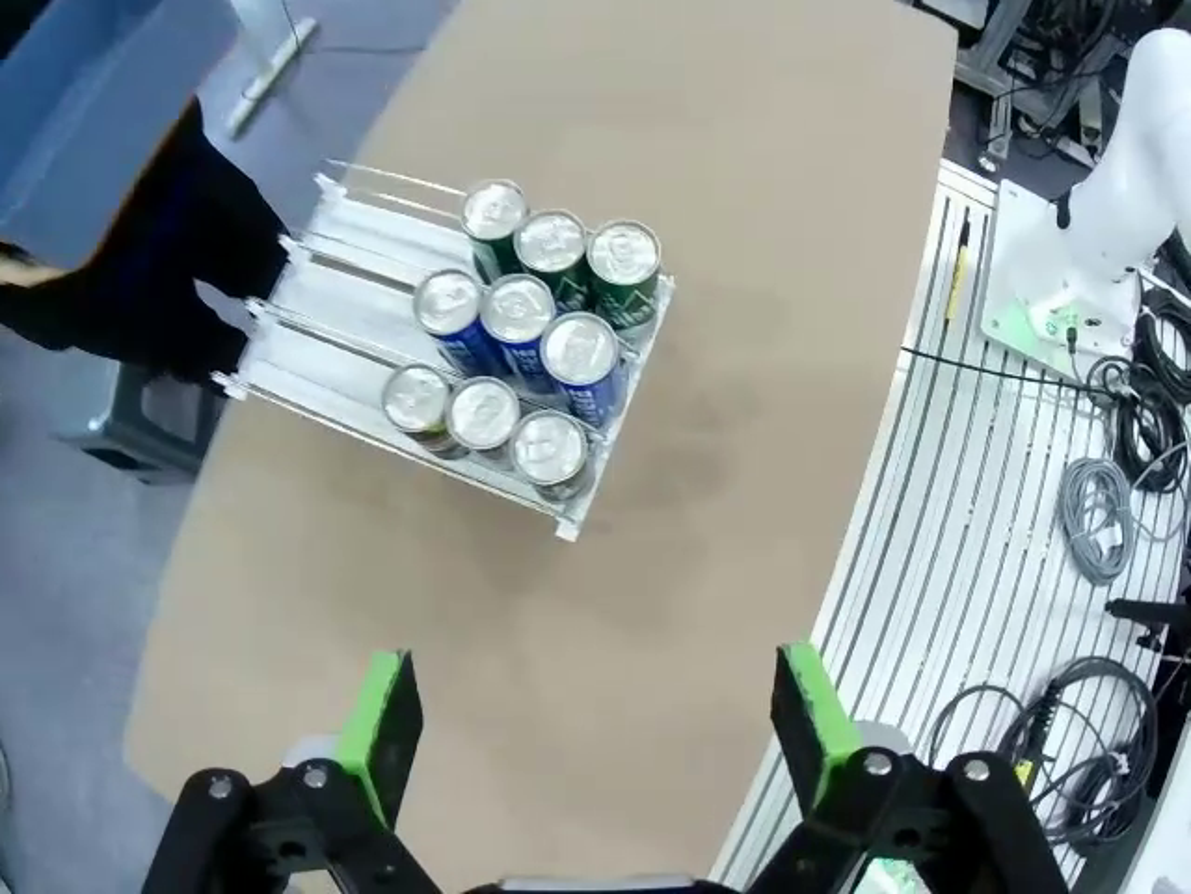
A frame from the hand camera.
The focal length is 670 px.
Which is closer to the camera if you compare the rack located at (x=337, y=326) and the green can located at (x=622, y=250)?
The green can
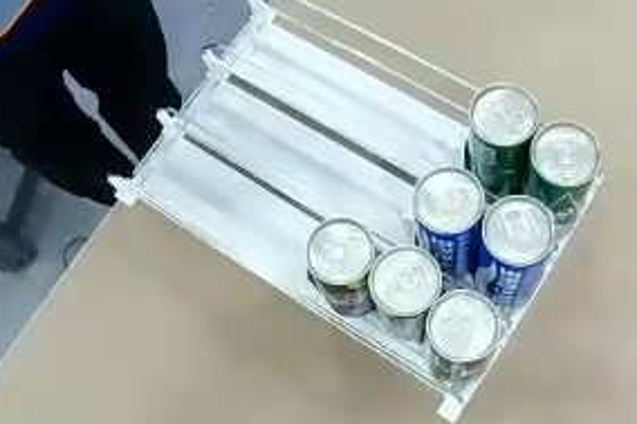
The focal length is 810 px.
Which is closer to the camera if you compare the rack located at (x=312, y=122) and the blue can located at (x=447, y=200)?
The blue can
